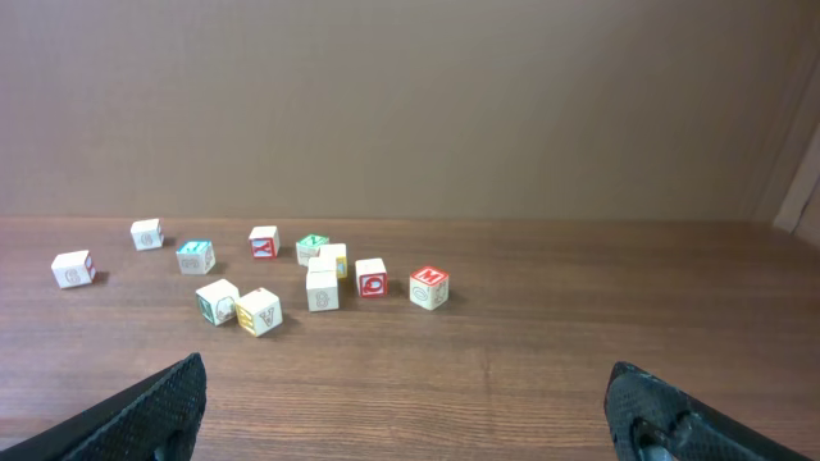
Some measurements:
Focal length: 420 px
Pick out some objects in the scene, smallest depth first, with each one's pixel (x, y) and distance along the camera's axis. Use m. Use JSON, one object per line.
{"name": "white letter block", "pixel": [259, 310], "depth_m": 0.379}
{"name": "white letter block", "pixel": [217, 300], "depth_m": 0.394}
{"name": "white letter block", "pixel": [322, 287], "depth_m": 0.413}
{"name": "white letter block", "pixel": [428, 287], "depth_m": 0.415}
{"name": "white letter block", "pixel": [372, 281], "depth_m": 0.438}
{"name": "white letter block", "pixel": [315, 264], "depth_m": 0.450}
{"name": "white letter block", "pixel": [74, 269], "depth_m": 0.457}
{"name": "white letter block", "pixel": [333, 251], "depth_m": 0.477}
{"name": "white letter block", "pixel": [194, 258], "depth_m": 0.480}
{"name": "white letter block", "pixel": [308, 247], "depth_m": 0.491}
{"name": "white letter block", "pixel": [264, 241], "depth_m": 0.513}
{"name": "white letter block", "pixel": [146, 234], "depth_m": 0.536}

